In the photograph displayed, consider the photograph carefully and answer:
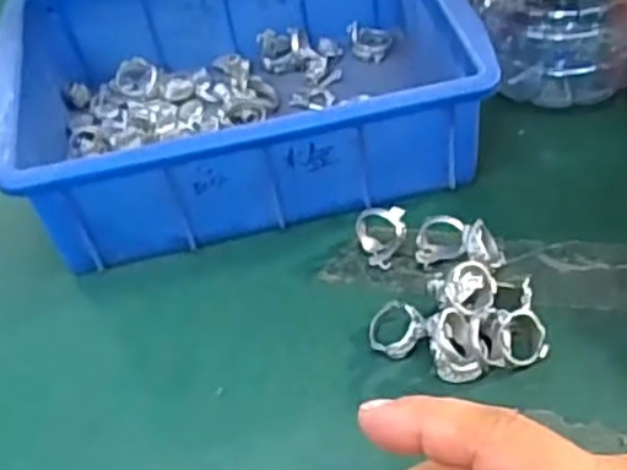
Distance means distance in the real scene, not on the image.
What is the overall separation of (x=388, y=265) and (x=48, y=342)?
0.548 ft

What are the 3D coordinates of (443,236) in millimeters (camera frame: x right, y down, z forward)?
(66, 1, 406)

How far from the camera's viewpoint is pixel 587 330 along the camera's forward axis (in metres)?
0.360

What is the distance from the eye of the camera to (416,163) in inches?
16.65

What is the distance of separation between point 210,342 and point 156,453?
0.197ft

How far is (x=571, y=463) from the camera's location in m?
0.188

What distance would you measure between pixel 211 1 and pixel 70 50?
0.090 metres

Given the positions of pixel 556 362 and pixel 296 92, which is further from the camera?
pixel 296 92

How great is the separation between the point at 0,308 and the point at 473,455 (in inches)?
11.77

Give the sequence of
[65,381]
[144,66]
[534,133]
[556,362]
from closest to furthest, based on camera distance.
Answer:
[556,362] → [65,381] → [534,133] → [144,66]

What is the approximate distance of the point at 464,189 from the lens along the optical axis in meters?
0.439

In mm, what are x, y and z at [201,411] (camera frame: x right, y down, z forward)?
(-49, 79, 367)

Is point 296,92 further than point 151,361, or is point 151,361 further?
point 296,92

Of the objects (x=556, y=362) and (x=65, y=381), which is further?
(x=65, y=381)

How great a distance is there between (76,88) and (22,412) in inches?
8.77

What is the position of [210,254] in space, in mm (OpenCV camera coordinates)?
(-52, 11, 432)

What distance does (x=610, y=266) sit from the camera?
0.389 meters

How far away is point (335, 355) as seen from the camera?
37.5cm

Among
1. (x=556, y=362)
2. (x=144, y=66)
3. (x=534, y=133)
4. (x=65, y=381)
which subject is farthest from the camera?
(x=144, y=66)

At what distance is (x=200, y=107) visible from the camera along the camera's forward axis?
1.670 ft

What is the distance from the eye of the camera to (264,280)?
1.360 feet

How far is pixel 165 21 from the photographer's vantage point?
1.708 feet

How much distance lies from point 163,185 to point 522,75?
236 mm
